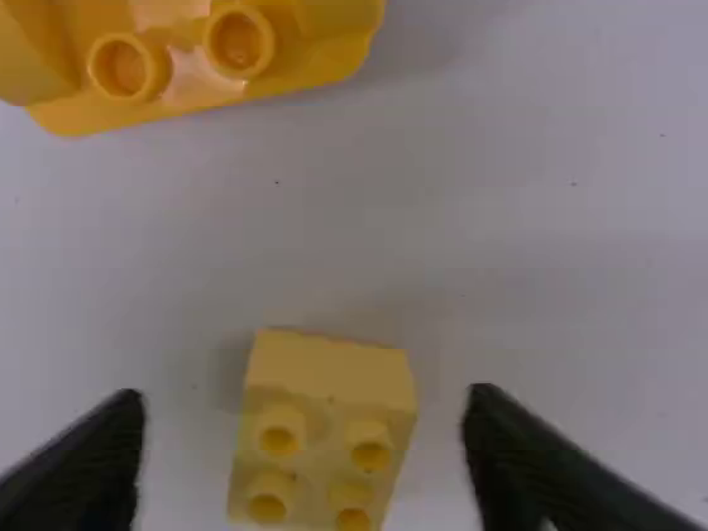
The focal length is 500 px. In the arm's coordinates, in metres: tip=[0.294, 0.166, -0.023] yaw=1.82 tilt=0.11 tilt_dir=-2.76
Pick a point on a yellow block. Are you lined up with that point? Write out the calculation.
Yellow block: at (326, 368)
Spot straight below the gripper: (308, 415)
Gap right in the picture ≈ 0.004 m
Gap up in the picture ≈ 0.008 m
Picture right, in the arm's axes = (cos(yaw), sin(yaw)) = (cos(1.82), sin(1.82)) = (-0.247, 0.969)
Picture up, in the arm's axes = (-sin(yaw), cos(yaw)) = (-0.969, -0.247)
Move = gap right * picture right + gap up * picture up = 0.004 * (-0.247, 0.969) + 0.008 * (-0.969, -0.247) = (-0.009, 0.002) m
Target = tip + move = (0.294, 0.166) + (-0.009, 0.002) = (0.285, 0.168) m
Length of the move = sqrt((-0.009)^2 + 0.002^2) = 0.009 m
Lined up (within 0.02 m)? 0.009 < 0.02, so yes
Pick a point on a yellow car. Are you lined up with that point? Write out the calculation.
Yellow car: at (196, 84)
Spot straight below the gripper: (308, 415)
Gap right in the picture ≈ -0.014 m
Gap up in the picture ≈ 0.061 m
Picture right, in the arm's axes = (cos(yaw), sin(yaw)) = (cos(1.82), sin(1.82)) = (-0.247, 0.969)
Picture up, in the arm's axes = (-sin(yaw), cos(yaw)) = (-0.969, -0.247)
Move = gap right * picture right + gap up * picture up = -0.014 * (-0.247, 0.969) + 0.061 * (-0.969, -0.247) = (-0.056, -0.029) m
Target = tip + move = (0.294, 0.166) + (-0.056, -0.029) = (0.238, 0.137) m
Length of the move = sqrt((-0.056)^2 + (-0.029)^2) = 0.063 m
Lined up (within 0.02 m)? 0.063 >= 0.02, so no
